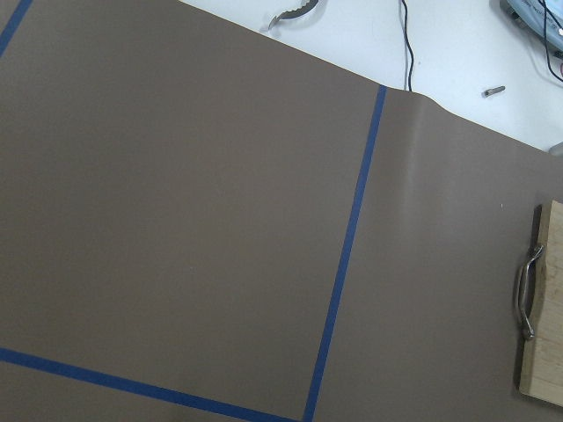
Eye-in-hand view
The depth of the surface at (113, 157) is 16.0in.
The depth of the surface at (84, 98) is 16.2in.
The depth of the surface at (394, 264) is 18.0in.
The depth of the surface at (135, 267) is 15.3in.
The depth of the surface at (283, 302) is 16.4in.
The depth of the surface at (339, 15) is 25.3in.
